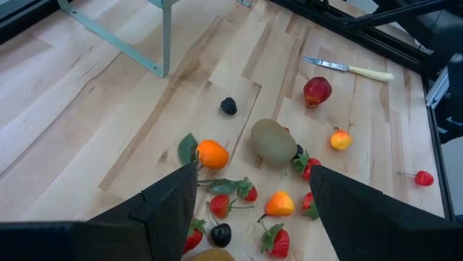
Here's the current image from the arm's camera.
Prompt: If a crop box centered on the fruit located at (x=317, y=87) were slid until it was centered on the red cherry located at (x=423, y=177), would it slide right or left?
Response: Right

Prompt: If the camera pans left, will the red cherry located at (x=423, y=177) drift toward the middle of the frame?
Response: No

